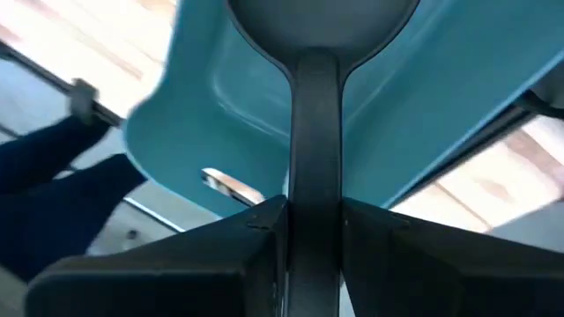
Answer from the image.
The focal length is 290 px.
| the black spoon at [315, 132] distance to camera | 0.101 m |
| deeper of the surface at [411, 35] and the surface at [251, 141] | the surface at [251, 141] |
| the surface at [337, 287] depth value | 0.091 m |
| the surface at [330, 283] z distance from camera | 0.091 m |
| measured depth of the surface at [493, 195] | 0.308 m |
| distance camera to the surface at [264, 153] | 0.297 m |
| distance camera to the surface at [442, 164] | 0.297 m |
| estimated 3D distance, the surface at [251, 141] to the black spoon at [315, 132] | 0.205 m |
